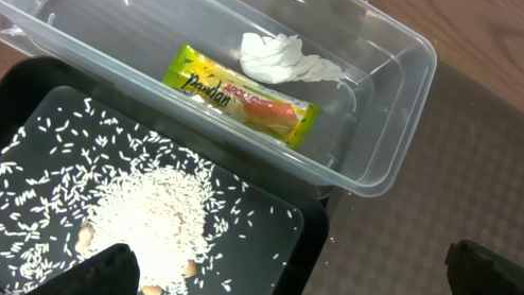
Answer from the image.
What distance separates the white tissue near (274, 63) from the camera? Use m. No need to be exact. Approximately 0.30 meters
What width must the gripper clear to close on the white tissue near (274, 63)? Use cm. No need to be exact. Approximately 4 centimeters
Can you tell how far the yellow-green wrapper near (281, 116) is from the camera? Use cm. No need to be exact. Approximately 31 centimeters
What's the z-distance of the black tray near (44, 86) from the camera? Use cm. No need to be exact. Approximately 28 centimeters
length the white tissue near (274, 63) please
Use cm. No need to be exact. Approximately 8 centimeters
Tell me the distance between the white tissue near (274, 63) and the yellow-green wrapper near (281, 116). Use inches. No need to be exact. Approximately 2 inches
